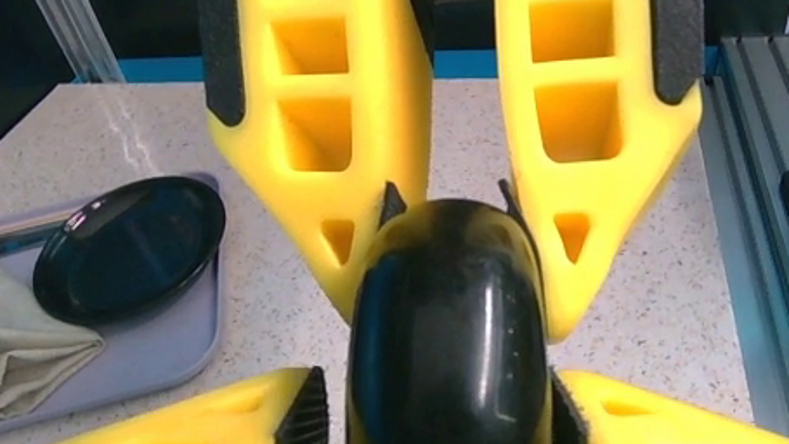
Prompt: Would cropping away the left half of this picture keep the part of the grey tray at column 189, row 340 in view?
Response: No.

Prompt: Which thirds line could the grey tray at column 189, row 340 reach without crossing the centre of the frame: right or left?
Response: Left.

